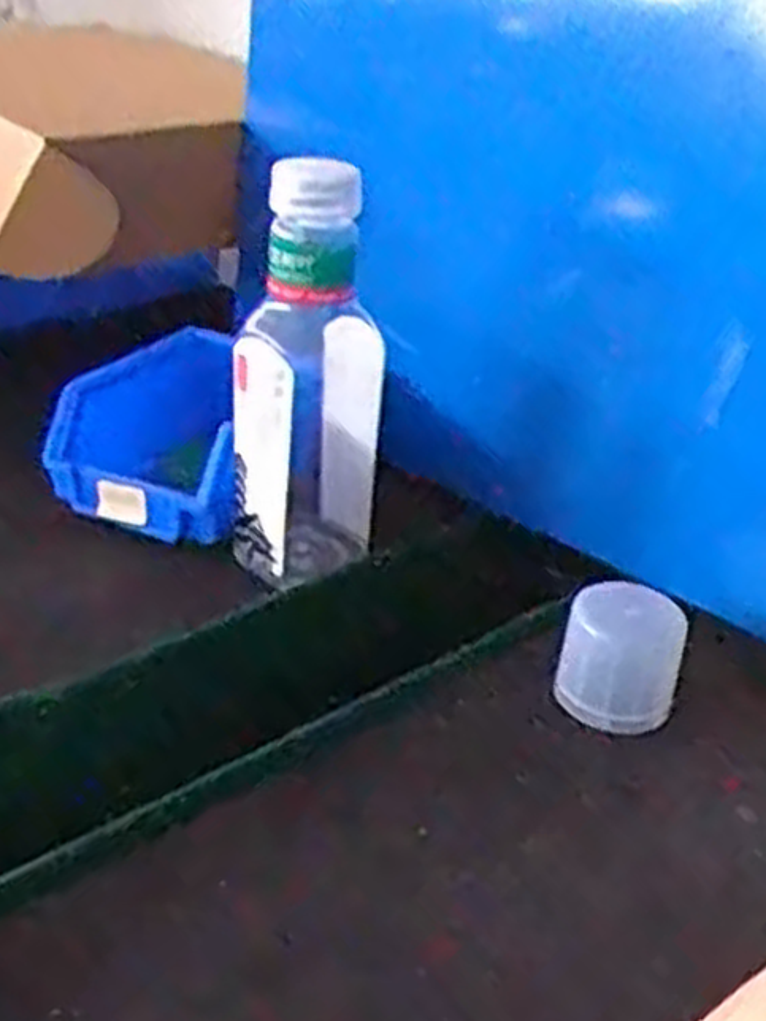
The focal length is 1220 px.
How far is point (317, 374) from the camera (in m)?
0.56
